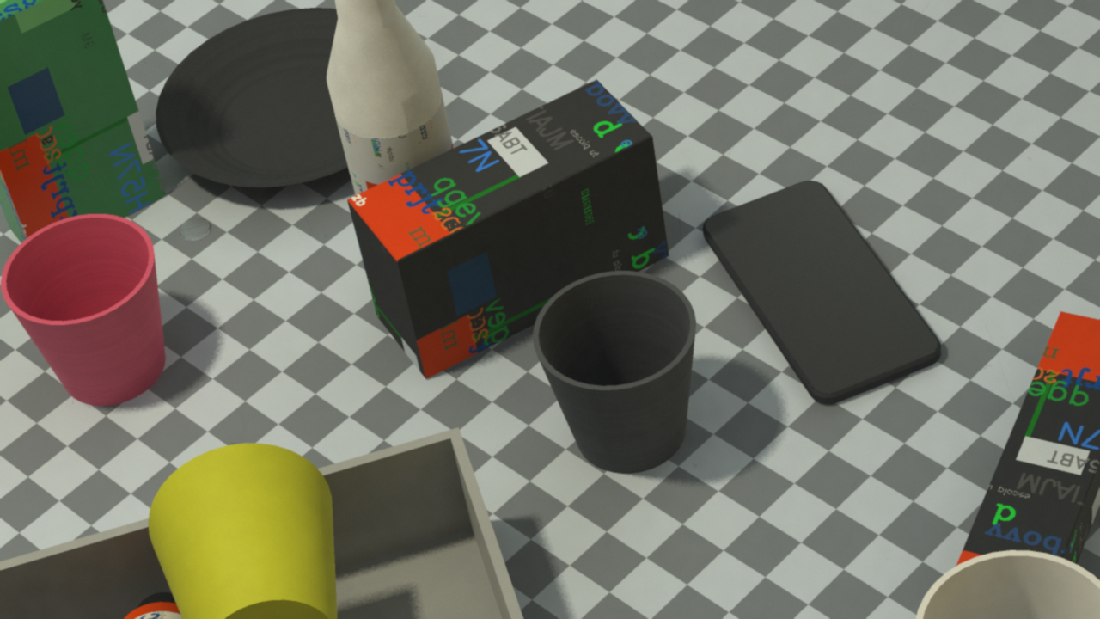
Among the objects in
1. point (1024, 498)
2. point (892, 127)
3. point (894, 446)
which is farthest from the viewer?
point (892, 127)

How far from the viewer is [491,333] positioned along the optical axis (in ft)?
4.719

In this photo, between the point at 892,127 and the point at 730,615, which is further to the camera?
the point at 892,127

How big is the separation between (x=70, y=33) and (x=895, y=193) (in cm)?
47.9

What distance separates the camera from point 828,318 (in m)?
1.415

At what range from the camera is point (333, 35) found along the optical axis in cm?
163.1

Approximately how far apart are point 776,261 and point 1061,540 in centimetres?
27.0

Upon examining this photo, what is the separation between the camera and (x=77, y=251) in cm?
145.6

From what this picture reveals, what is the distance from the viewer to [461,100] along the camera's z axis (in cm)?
159.5

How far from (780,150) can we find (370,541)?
36.5 cm

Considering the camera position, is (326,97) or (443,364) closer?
(443,364)

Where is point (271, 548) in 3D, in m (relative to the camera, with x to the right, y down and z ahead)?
(-0.129, 0.111, 1.201)

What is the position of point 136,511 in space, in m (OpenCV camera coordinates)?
(-0.223, 0.109, 1.395)

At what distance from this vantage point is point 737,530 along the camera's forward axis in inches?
52.42

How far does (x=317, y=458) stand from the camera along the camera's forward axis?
140.4 cm

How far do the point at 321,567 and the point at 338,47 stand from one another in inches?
12.31

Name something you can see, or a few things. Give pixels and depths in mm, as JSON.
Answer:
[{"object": "plate", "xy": [256, 103], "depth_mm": 1612}, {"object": "phone", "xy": [821, 292], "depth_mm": 1430}]

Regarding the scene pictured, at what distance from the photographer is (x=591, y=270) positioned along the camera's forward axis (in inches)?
57.07
